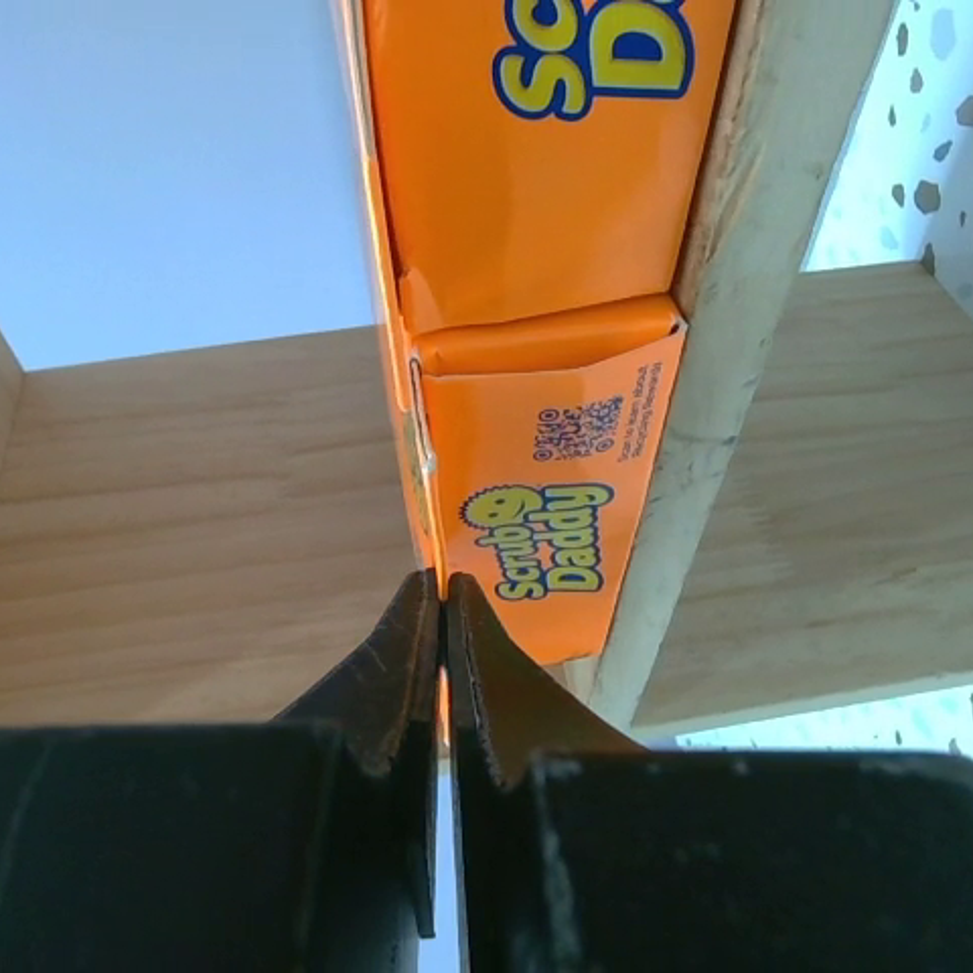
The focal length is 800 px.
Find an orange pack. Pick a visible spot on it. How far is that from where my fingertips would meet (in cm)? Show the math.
Where the fingertips would meet: at (444, 595), depth ≈ 14.9 cm
Orange pack: at (542, 122), depth ≈ 9.2 cm
Ahead = object depth - fingertip depth = 9.2 - 14.9 = -5.7 cm
Right of the fingertips ≈ 1.2 cm
Down from the fingertips ≈ -6.1 cm
Straight-line distance = √(ahead² + right² + down²) = √((-5.7)² + 1.2² + (-6.1)²) = 8.4 cm
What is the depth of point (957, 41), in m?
0.33
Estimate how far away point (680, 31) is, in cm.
8.7
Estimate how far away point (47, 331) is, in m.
0.47
